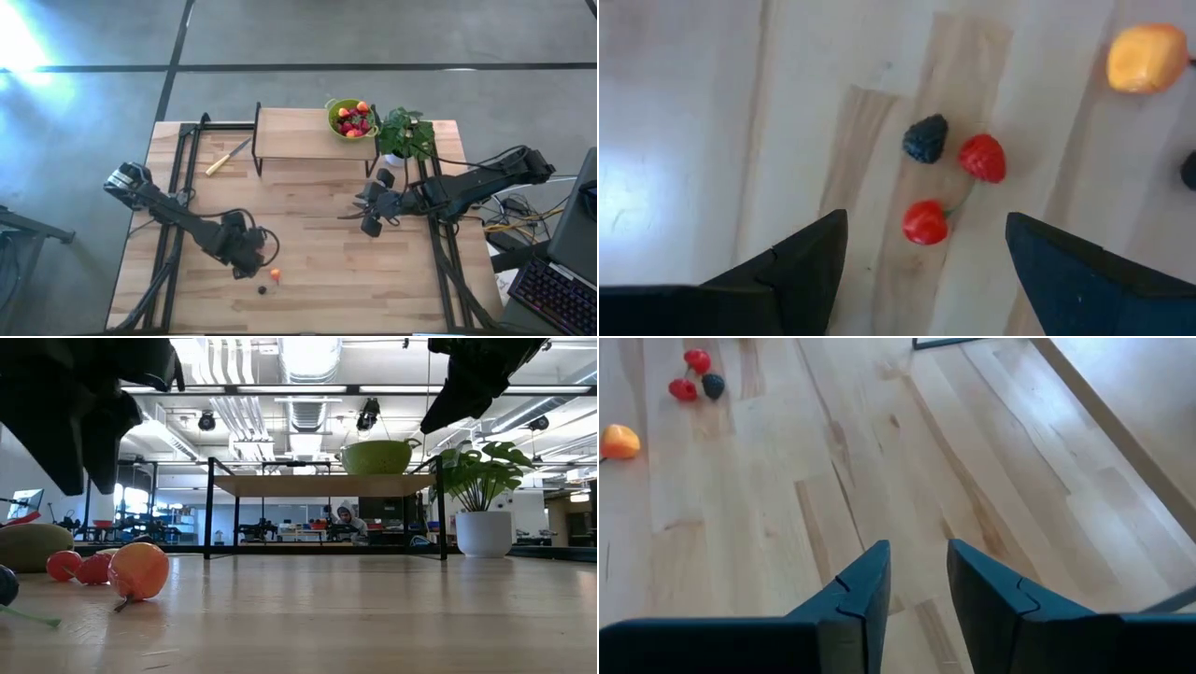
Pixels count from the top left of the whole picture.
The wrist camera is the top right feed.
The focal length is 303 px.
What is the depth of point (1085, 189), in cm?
16.8
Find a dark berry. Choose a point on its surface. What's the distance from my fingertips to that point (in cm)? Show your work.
Where the fingertips would meet: pixel (928, 223), depth ≈ 11.0 cm
Dark berry: pixel (925, 138), depth ≈ 16.1 cm
Forward = object depth − fingertip depth = 16.1 − 11.0 = 5.1 cm
Right of the fingertips ≈ 0.3 cm
Down from the fingertips ≈ -3.6 cm
Straight-line distance = √(forward² + right² + down²) = √(5.1² + 0.3² + (-3.6)²) = 6.2 cm
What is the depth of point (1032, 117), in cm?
16.6
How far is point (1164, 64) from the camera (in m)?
0.131
